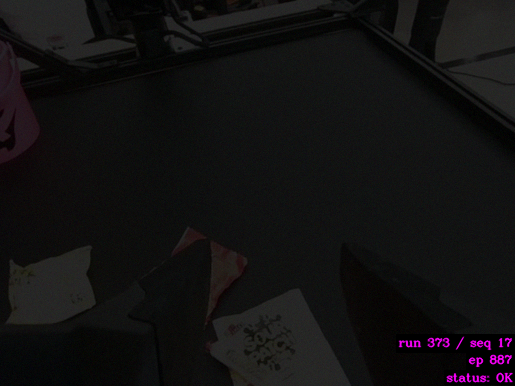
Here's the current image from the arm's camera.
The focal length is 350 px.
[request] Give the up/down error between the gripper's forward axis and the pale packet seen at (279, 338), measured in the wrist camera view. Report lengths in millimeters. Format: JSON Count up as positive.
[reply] {"up_mm": -136}
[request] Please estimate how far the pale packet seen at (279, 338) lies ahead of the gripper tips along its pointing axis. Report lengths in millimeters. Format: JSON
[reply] {"estimate_mm": 109}
